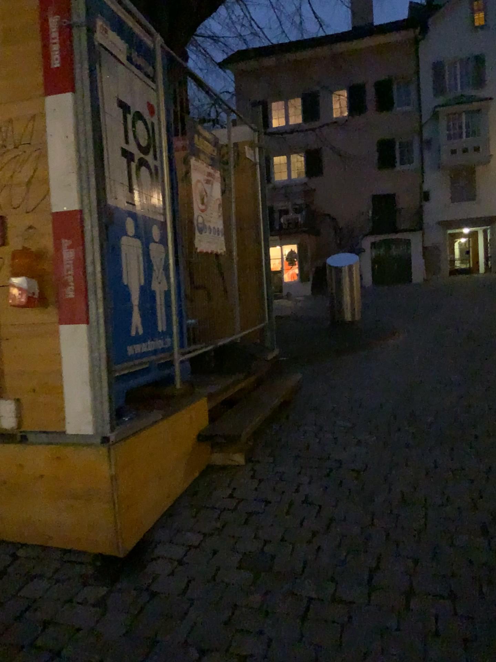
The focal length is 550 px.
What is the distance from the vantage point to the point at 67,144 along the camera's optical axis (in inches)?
94.5

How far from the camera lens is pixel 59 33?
94.0 inches

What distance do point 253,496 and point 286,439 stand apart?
35.1 inches

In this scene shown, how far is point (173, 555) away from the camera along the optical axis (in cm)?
244

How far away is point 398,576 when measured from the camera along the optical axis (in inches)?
88.7

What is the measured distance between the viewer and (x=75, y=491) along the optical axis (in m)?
2.48

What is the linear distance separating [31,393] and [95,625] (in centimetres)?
107

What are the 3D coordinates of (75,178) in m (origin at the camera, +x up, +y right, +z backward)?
(0.64, -0.75, -2.40)

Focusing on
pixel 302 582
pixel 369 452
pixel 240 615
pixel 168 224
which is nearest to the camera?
pixel 240 615

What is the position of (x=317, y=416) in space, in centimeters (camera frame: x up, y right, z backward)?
(-73, 56, -430)

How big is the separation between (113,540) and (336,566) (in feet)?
3.25

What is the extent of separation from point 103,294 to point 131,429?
648mm

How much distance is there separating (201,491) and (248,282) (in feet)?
7.69

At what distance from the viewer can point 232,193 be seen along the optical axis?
4.40 m

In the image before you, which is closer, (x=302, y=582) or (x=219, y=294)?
(x=302, y=582)

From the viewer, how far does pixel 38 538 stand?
257cm

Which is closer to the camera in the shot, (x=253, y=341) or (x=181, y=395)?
(x=181, y=395)

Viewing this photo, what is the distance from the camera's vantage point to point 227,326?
14.1 ft

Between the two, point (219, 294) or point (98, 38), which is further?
point (219, 294)

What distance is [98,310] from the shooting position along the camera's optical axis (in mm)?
2410

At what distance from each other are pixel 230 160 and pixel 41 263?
220 centimetres

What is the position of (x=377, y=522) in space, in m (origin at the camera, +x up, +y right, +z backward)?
(-0.97, 0.63, -2.67)

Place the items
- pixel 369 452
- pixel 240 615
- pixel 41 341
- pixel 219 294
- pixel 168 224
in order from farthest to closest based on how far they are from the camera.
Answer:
1. pixel 219 294
2. pixel 369 452
3. pixel 168 224
4. pixel 41 341
5. pixel 240 615
